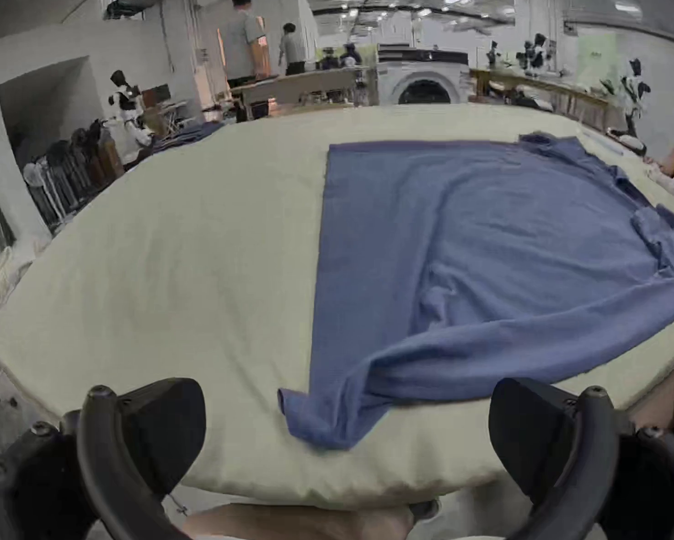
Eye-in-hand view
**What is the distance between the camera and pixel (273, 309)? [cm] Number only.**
20.5

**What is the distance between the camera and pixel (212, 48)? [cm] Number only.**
402.5

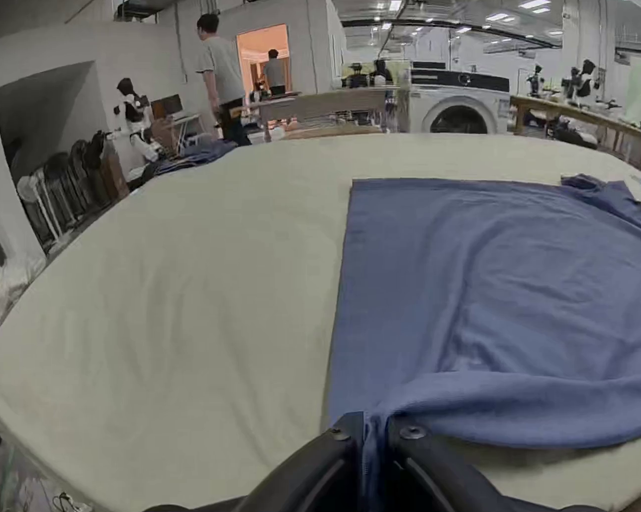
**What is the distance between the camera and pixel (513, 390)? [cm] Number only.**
10.4

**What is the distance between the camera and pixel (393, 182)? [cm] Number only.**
45.9

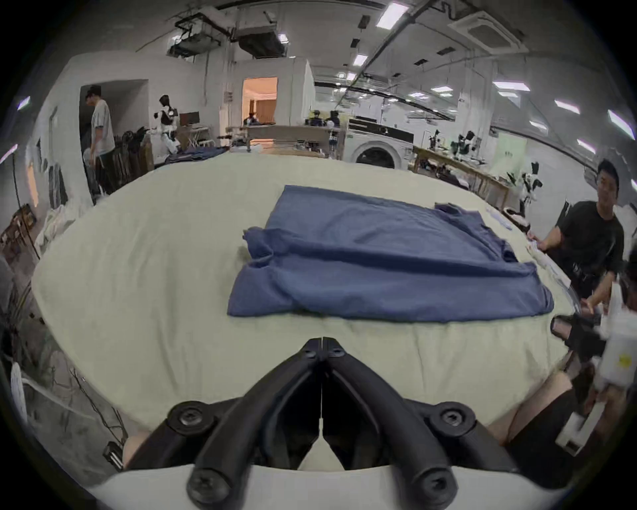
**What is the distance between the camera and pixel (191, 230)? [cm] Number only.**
27.8

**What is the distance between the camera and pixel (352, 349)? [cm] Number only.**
16.4

